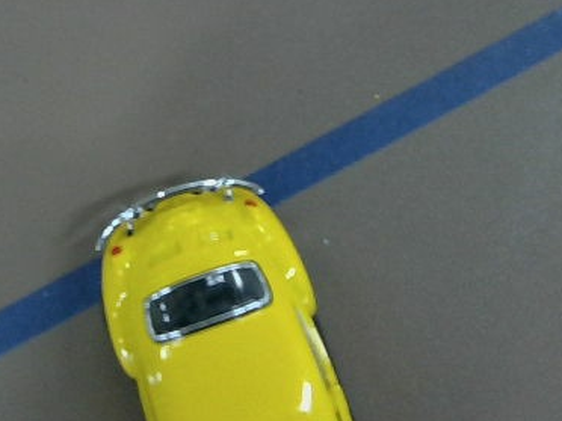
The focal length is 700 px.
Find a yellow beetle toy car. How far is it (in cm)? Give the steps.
Location: (197, 362)
Opposite edges: (130, 376), (313, 317)
Size in the image = √((313 − 130)² + (376 − 317)²) = 192 px
Actual size ≈ 3.9 cm
Depth = focal length × actual size ÷ size in the image = 700 × 3.9 ÷ 192 = 14.2 cm
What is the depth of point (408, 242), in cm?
17.5
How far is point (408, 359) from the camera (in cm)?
17.2
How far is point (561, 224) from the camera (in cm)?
17.5
